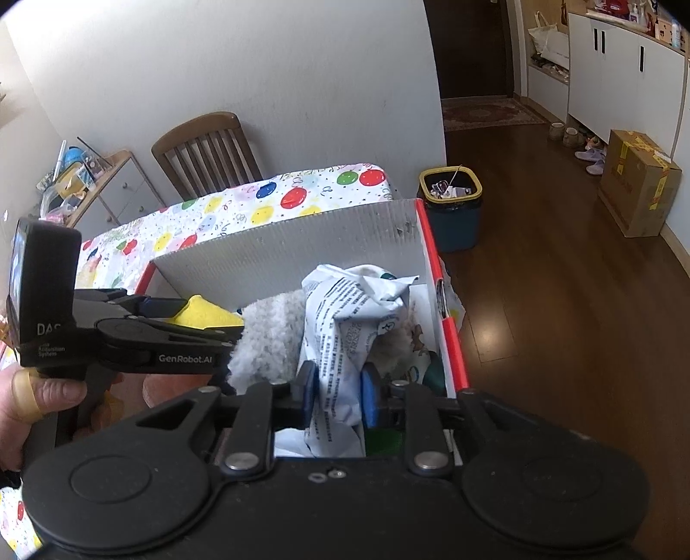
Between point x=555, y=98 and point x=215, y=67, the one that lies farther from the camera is point x=555, y=98.
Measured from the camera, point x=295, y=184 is 52 centimetres away.
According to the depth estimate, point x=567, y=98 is 153 centimetres from the camera.
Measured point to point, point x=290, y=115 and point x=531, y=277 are 114 centimetres apart.
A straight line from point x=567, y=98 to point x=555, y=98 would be 17 centimetres long.
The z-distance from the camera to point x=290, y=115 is 108 centimetres.
